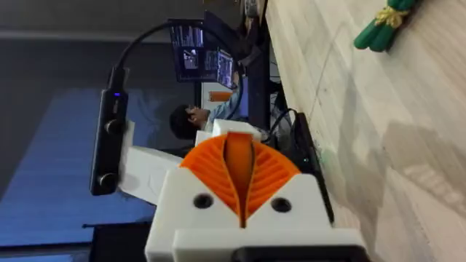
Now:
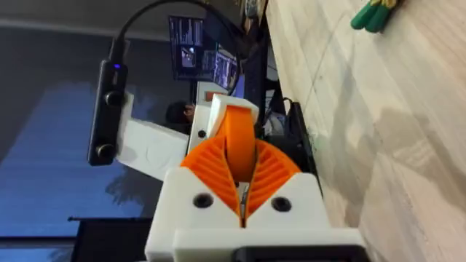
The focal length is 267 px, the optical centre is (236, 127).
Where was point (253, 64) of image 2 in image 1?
[255, 68]
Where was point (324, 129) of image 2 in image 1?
[331, 143]
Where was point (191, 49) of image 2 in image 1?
[192, 50]
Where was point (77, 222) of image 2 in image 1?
[91, 228]
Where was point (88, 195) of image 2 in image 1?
[100, 201]
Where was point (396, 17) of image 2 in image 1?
[402, 36]
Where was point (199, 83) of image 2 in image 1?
[203, 84]
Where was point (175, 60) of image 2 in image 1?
[178, 62]
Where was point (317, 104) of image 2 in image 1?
[323, 117]
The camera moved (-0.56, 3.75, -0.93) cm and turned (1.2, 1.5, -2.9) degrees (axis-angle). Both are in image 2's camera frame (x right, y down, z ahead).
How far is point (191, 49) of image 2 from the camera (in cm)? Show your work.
In image 1: (192, 50)
Lens distortion: small
Corrected for the turn = (192, 50) rotated by (-1.2, -1.5, 2.9) degrees = (189, 53)
Parallax in y = 53 - 49 = 4 px, too small to triangulate
Estimated depth ≈ 182.8 cm
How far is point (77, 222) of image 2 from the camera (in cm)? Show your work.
In image 1: (91, 228)
Lens distortion: small
Corrected for the turn = (91, 228) rotated by (-1.2, -1.5, 2.9) degrees = (75, 228)
Parallax in y = 228 - 222 = 6 px, too small to triangulate
Estimated depth ≈ 177.7 cm
